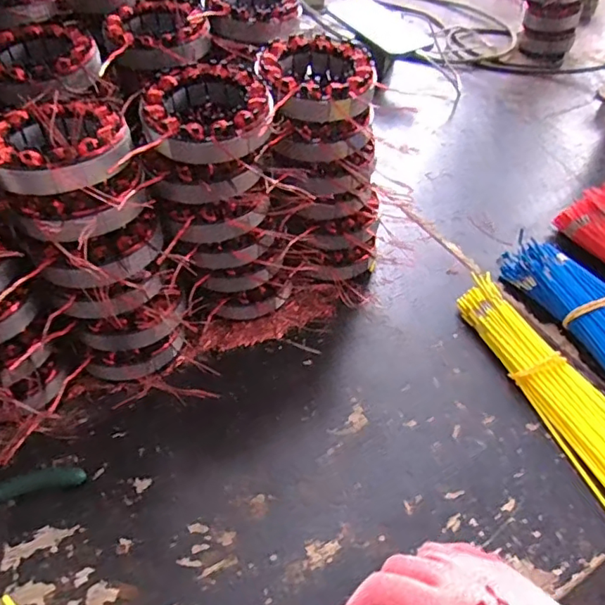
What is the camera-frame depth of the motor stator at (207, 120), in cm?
37.8
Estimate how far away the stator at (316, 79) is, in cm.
40.9
